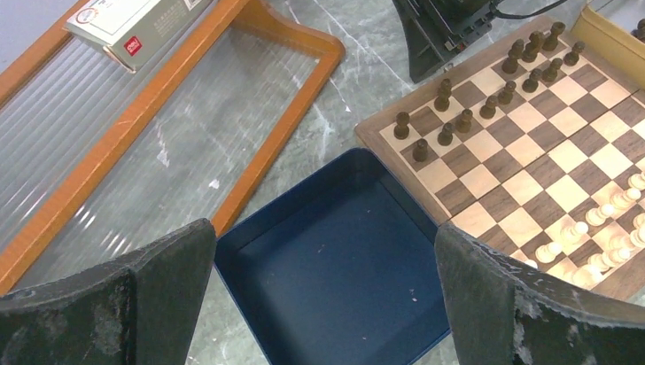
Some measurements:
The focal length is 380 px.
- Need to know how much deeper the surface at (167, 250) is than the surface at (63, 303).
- 3.9 centimeters
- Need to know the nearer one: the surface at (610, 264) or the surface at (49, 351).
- the surface at (49, 351)
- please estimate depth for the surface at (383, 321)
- 36.1 centimeters
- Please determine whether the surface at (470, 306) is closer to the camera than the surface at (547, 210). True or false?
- true
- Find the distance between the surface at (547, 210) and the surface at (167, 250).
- 36.2 centimeters
